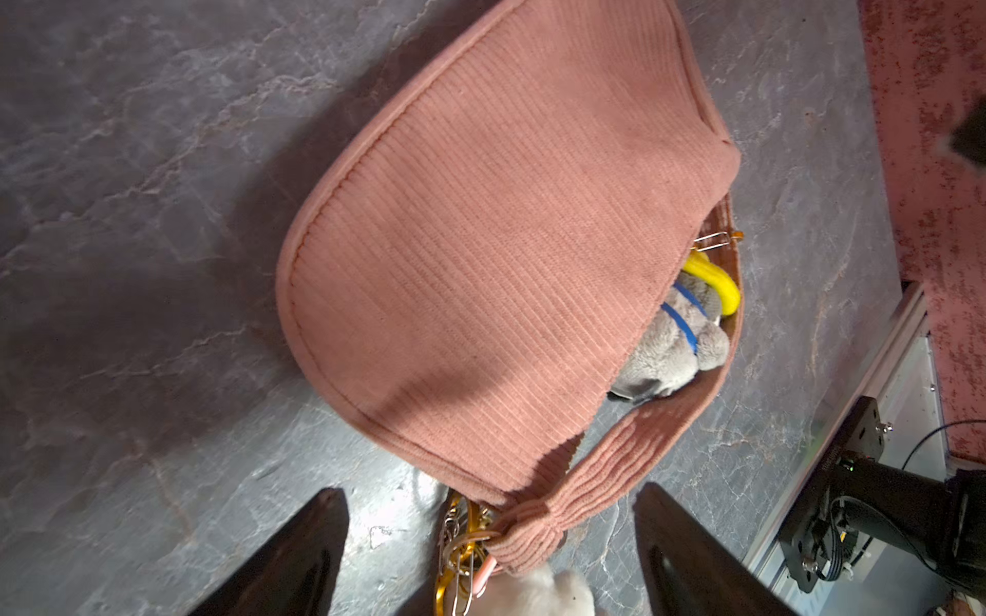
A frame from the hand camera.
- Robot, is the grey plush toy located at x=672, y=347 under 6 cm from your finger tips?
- no
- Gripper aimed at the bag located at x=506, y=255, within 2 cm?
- no
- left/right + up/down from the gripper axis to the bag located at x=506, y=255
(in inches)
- 0.3 in to the right, 1.7 in up
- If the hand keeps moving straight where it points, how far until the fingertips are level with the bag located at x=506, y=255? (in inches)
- around 2.6 in
